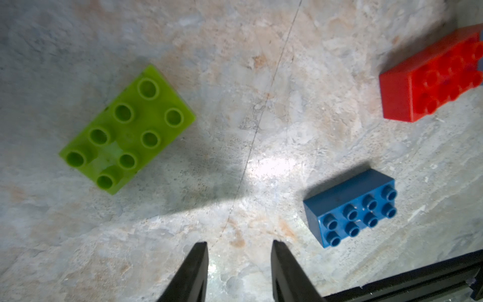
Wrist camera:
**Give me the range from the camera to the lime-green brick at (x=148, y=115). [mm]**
about 85 mm

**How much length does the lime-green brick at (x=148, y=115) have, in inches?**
about 2.4 in

